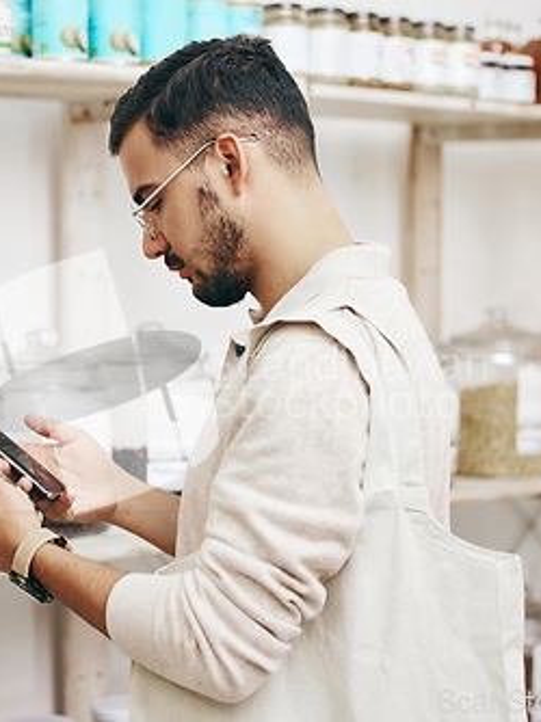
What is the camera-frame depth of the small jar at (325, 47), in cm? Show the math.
Edge pixels: (327, 7), (330, 78)
True span parallel to the image plane ≈ 10.6 cm
Span in the image = √((330 - 327)² + (78 - 7)²) = 71 px
Focal length ≈ 1370 px
Depth = focal length · true span / span in the image = 1370 · 10.6 / 71 = 204.5 cm
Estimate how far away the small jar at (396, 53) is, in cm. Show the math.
Edge pixels: (397, 17), (397, 87)
True span parallel to the image plane ≈ 11.1 cm
Span in the image = 87 - 17 = 70 px
Depth = focal length · true span / span in the image = 1370 · 11.1 / 70 = 217.2 cm
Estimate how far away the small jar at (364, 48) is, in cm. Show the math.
Edge pixels: (367, 12), (365, 84)
True span parallel to the image plane ≈ 11.0 cm
Span in the image = √((367 - 365)² + (84 - 12)²) = 72 px
Depth = focal length · true span / span in the image = 1370 · 11.0 / 72 = 209.3 cm
